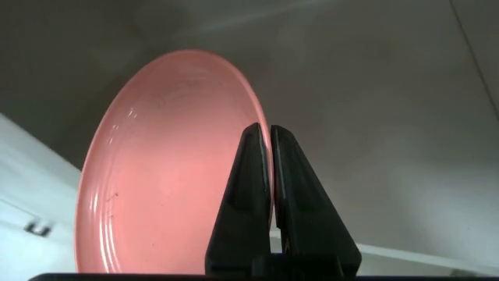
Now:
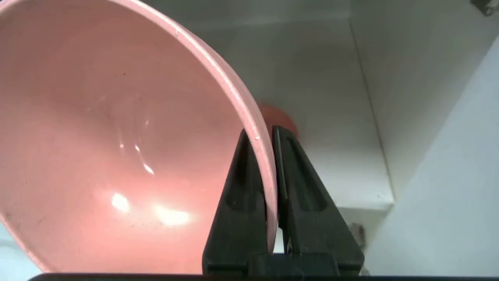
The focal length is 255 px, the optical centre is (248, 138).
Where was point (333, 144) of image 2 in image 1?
[413, 158]
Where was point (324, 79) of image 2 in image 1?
[397, 60]
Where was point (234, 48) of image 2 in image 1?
[277, 37]
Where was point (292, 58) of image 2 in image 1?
[351, 38]
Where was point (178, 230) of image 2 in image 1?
out of view
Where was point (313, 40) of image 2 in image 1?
[379, 12]
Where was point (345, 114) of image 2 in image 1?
[433, 109]
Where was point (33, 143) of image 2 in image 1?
out of view
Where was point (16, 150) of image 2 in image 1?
out of view
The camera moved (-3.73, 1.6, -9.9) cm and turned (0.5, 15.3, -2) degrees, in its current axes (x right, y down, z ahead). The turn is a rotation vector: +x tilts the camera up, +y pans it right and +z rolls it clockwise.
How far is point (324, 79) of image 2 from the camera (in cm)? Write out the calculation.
In image 1: (397, 60)
Lens distortion: small
With the camera's turn undone = (397, 60) rotated by (-0.5, -15.3, 2) degrees = (318, 74)
Disparity in x = 318 - 324 = -6 px, too small to triangulate
Depth by eye: about 48.4 cm
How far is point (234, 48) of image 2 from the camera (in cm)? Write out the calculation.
In image 1: (277, 37)
Lens distortion: small
With the camera's turn undone = (277, 37) rotated by (-0.5, -15.3, 2) degrees = (212, 39)
Disparity in x = 212 - 234 = -22 px
Pixels from centre = 212 - 248 = -36 px
Depth = (focal length * move right - pixels from centre * move ahead) / disparity = (255 * (-3.73) - (-36) * (-9.9)) / (-22) = (-951.15 - 356.4) / (-22) = -1307.55 / (-22) = 59.4 cm
